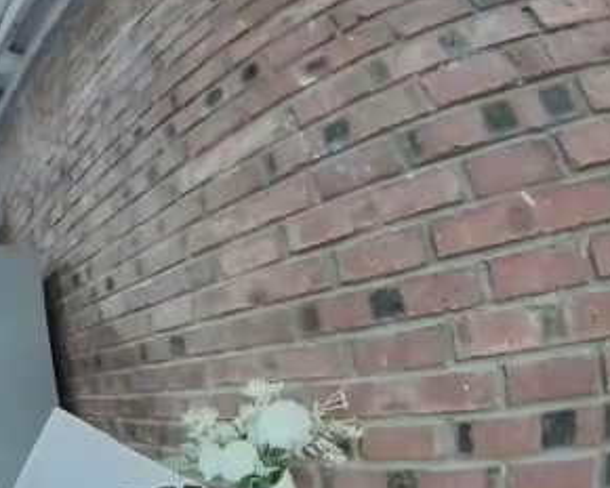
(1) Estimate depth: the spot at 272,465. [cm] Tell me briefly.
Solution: From where the picture was taken, the spot at 272,465 is about 33.9 cm away.
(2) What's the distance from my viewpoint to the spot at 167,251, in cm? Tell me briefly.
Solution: Relative to the camera, the spot at 167,251 sits at a depth of 56.4 cm.
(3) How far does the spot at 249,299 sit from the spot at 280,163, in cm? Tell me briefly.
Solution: The distance from the spot at 280,163 to the spot at 249,299 is 21.2 cm.
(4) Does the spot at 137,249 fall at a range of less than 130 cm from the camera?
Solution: Yes.
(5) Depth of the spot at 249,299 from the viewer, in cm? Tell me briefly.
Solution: From the viewpoint of this photo, the spot at 249,299 is 48.2 cm away.
